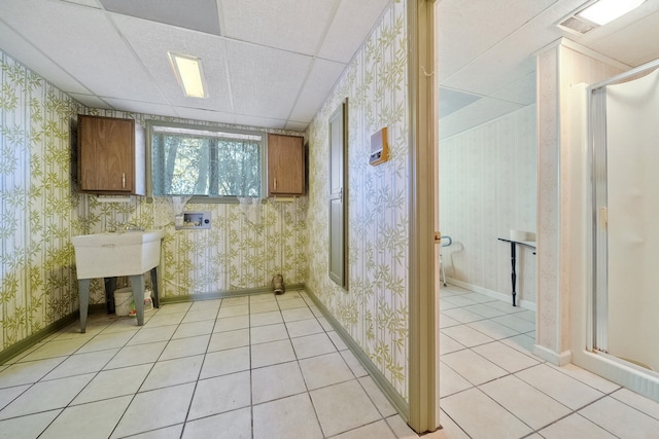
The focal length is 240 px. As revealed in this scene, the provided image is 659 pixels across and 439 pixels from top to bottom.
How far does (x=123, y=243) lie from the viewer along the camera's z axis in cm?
223

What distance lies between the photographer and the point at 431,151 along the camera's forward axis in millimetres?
1158

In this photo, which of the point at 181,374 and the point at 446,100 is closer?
the point at 181,374

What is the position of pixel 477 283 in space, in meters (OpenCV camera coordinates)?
(2.06, 0.89, 3.34)

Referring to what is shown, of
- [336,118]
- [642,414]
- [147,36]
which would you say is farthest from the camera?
[336,118]

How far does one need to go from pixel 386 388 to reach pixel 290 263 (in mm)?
2249

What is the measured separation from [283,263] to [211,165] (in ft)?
5.31

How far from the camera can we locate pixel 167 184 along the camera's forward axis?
289 centimetres

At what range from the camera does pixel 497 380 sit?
152cm

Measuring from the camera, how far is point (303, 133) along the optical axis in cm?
348

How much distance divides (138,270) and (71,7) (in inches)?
77.4

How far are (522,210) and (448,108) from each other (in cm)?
149

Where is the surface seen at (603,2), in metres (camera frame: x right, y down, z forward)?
(1.59, -1.26, 1.38)

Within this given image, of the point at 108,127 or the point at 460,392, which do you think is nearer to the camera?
the point at 460,392

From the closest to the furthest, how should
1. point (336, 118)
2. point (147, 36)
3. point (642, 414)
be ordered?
1. point (642, 414)
2. point (147, 36)
3. point (336, 118)

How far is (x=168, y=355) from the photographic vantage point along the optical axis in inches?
71.7

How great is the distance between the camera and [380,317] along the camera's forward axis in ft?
4.94

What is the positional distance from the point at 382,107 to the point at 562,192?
144 centimetres

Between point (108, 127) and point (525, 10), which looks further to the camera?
point (108, 127)

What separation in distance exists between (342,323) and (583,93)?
246 cm

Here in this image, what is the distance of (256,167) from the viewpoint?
10.7 feet

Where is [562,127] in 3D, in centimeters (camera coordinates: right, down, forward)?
(166, -65, 171)

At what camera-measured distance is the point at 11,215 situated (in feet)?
5.96
